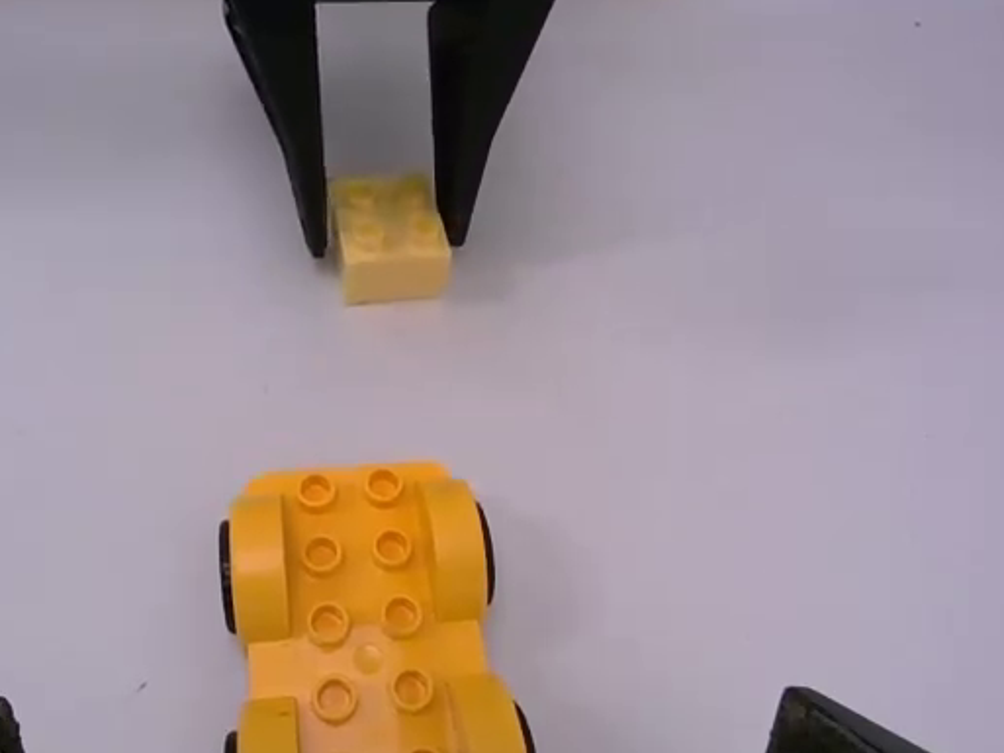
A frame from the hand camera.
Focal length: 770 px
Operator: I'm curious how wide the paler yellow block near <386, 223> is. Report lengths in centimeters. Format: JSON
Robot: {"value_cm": 3.3}
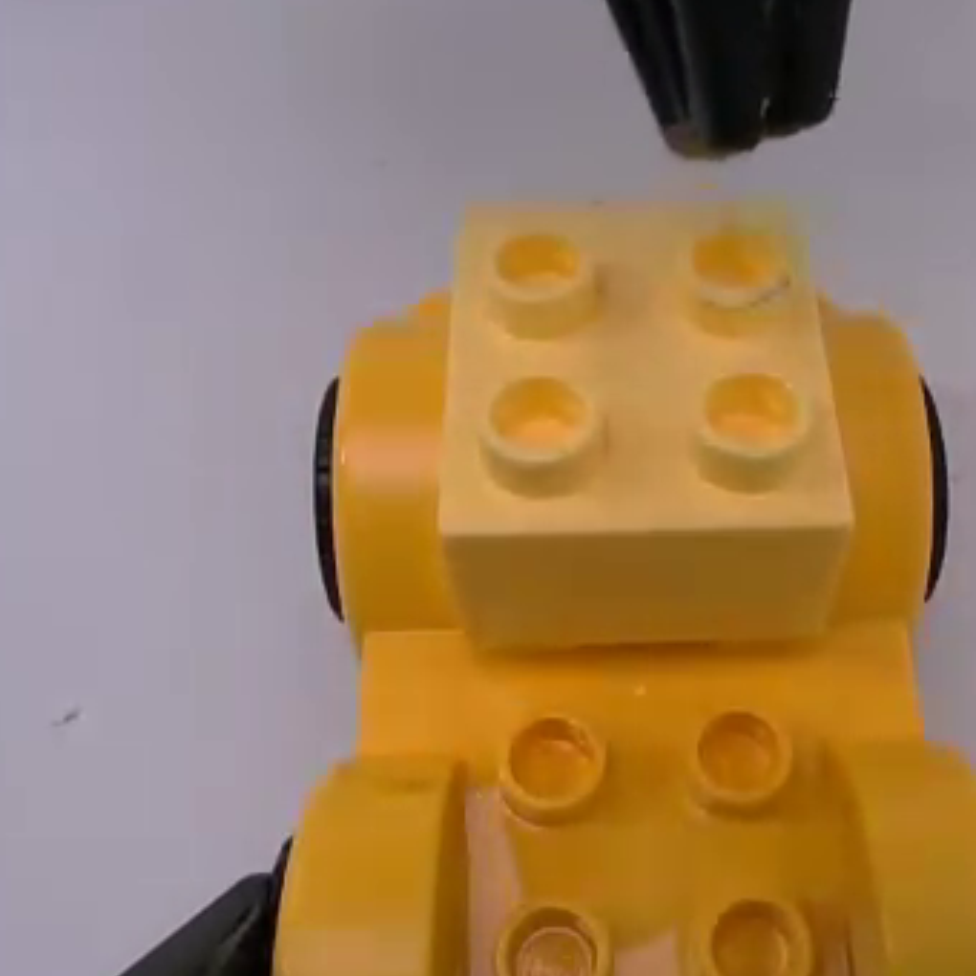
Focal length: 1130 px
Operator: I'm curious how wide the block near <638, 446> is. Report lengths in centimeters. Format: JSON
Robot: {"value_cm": 3.1}
